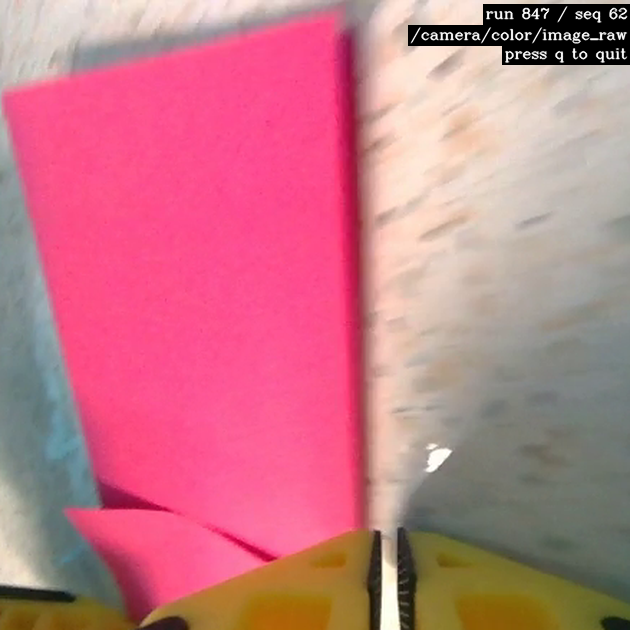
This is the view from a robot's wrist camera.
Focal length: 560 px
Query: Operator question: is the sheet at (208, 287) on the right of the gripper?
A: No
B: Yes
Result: A
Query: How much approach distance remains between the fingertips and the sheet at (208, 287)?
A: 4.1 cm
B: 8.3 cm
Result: A
